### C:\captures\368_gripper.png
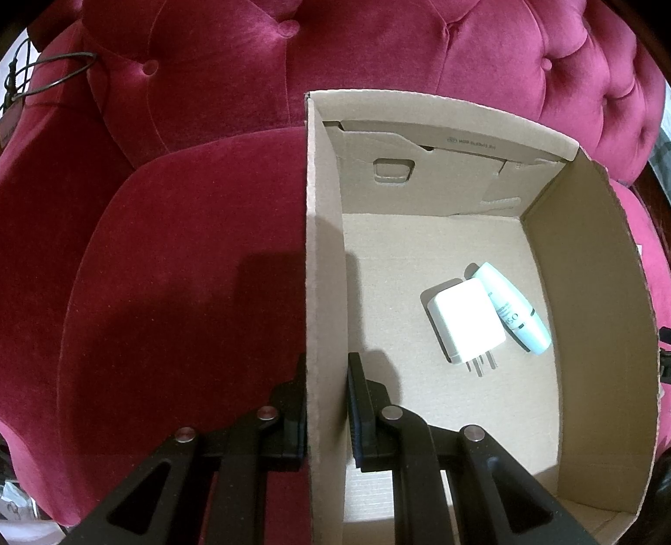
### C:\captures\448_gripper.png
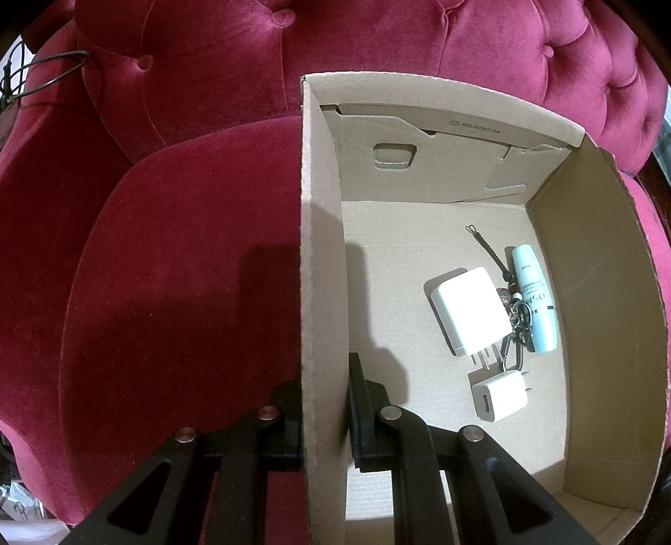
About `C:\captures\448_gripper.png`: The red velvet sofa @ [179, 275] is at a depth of 20 cm.
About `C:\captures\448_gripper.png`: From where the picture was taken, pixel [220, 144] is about 28 cm away.
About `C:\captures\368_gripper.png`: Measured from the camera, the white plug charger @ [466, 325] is 16 cm away.
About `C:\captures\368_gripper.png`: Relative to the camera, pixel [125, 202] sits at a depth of 26 cm.
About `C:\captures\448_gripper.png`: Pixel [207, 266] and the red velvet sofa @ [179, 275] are 3 cm apart.
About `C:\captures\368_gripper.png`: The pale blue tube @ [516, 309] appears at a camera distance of 17 cm.
